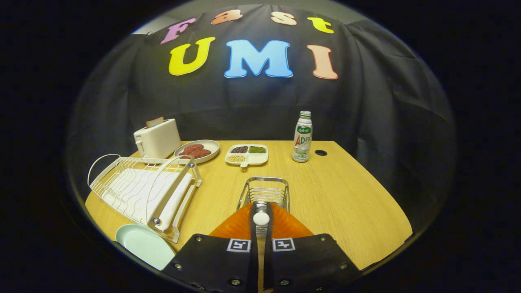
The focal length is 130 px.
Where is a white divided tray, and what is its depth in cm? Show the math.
Location: (254, 159)
Opposite edges: (225, 155), (268, 155)
Size in pixels = 268 - 225 = 43 px
True size: about 16.7 cm
Depth = focal length * true size / size in pixels = 130 * 16.7 / 43 = 50.5 cm
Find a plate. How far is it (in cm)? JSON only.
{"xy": [210, 145], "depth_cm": 59.2}
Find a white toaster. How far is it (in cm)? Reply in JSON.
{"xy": [158, 141], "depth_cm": 40.8}
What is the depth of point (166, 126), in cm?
45.9
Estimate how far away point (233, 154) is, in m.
0.513
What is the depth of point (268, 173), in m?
0.421
